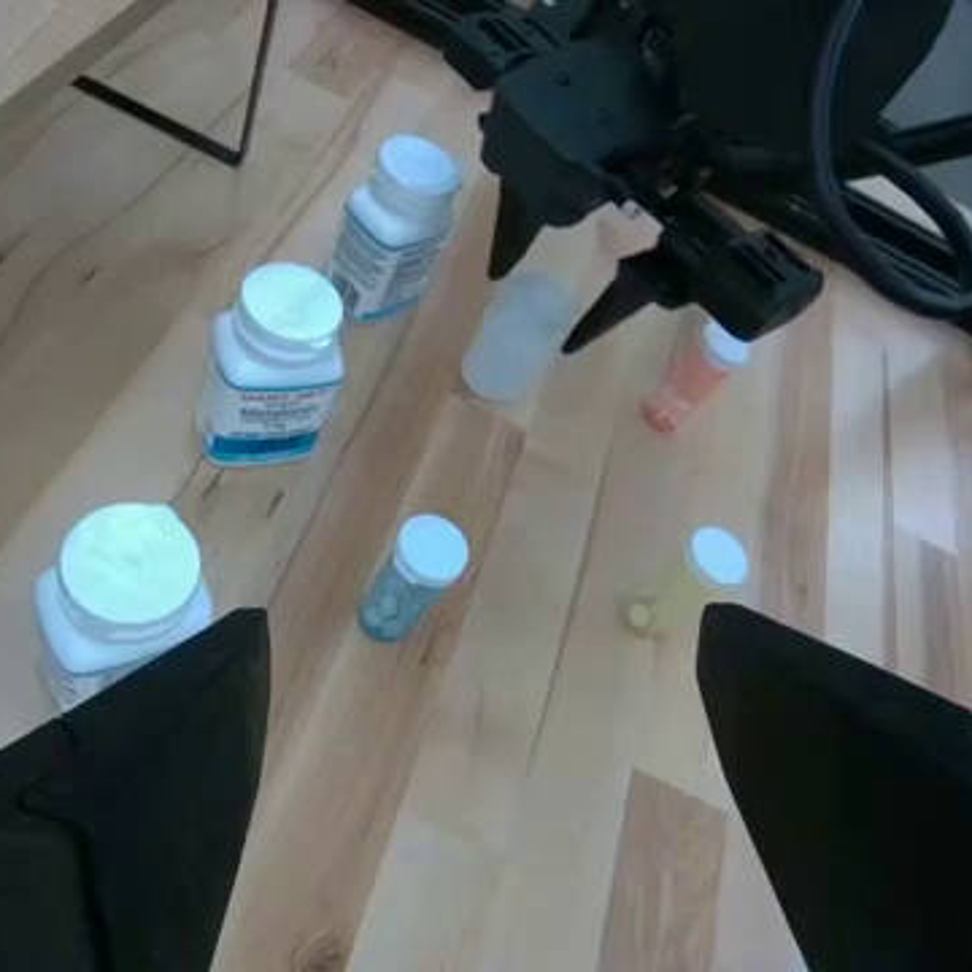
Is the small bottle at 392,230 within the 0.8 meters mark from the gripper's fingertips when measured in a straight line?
Yes
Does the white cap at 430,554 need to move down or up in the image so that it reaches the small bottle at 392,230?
up
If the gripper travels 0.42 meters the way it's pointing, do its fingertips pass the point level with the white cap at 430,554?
Yes
